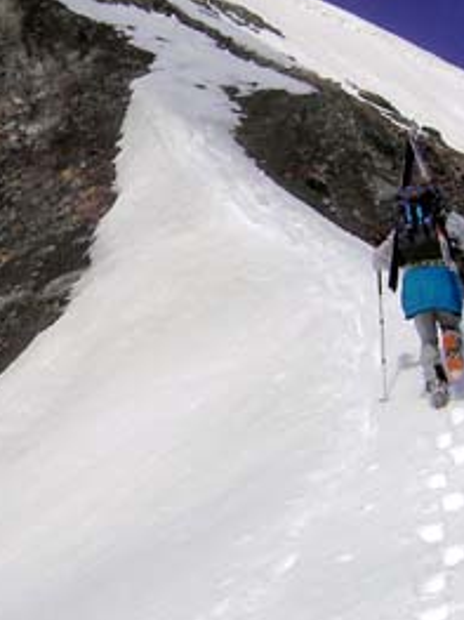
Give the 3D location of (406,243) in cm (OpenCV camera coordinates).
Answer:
(149, -57, 910)

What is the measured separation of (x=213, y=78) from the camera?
2075 cm

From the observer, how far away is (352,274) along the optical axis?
1168 cm

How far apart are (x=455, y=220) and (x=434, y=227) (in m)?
0.34

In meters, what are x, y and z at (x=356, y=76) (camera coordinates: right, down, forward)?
(5.29, -9.82, 43.84)

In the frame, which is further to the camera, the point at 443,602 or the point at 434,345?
the point at 434,345

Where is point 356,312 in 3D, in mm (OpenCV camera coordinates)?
(1228, 9, 10543)

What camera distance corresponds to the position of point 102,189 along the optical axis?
16554 millimetres

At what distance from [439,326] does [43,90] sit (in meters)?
13.5

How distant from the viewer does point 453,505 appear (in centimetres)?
630

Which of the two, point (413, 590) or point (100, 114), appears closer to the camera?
point (413, 590)

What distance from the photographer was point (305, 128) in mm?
18652

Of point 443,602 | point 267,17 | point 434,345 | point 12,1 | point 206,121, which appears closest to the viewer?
point 443,602

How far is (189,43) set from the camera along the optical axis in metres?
23.7

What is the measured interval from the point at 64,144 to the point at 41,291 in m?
4.72

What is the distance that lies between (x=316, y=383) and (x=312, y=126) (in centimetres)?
1027

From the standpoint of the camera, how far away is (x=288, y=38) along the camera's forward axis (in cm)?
4532

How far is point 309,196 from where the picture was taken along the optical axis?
53.6 ft

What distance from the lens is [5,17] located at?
70.5 feet

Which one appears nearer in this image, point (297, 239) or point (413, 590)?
point (413, 590)

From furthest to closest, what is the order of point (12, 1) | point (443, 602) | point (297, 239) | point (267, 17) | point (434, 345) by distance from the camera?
point (267, 17) → point (12, 1) → point (297, 239) → point (434, 345) → point (443, 602)

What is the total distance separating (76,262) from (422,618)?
421 inches

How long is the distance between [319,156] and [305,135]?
2.47 ft
